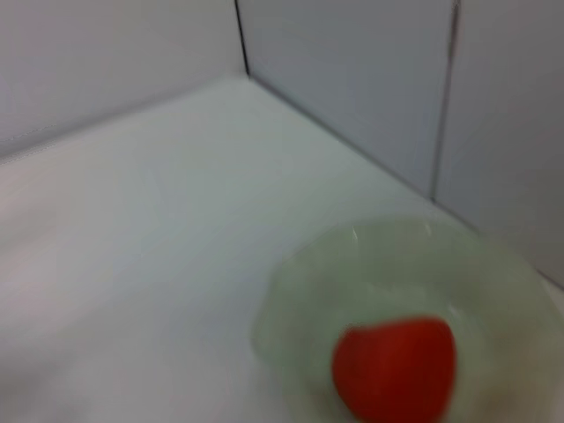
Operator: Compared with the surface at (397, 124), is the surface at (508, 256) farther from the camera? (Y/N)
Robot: N
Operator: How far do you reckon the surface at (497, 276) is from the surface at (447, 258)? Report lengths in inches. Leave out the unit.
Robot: 1.7
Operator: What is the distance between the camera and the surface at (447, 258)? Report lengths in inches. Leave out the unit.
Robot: 17.7
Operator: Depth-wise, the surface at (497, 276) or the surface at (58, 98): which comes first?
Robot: surface at (497, 276)
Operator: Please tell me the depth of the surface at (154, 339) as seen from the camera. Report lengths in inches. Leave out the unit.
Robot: 18.1
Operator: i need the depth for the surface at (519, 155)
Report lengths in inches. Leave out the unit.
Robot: 16.9
